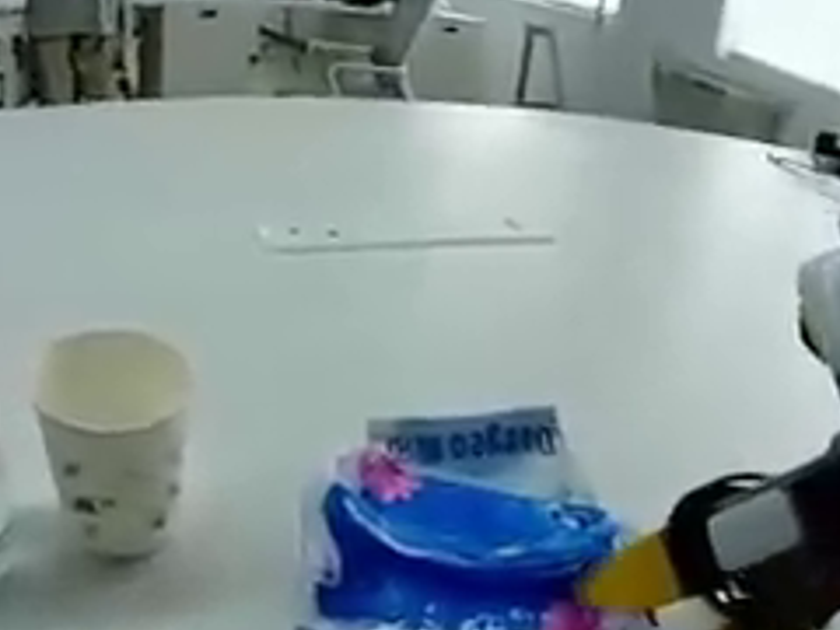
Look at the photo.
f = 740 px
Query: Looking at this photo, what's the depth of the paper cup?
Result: Roughly 12.1 inches
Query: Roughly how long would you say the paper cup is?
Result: Roughly 3.8 inches
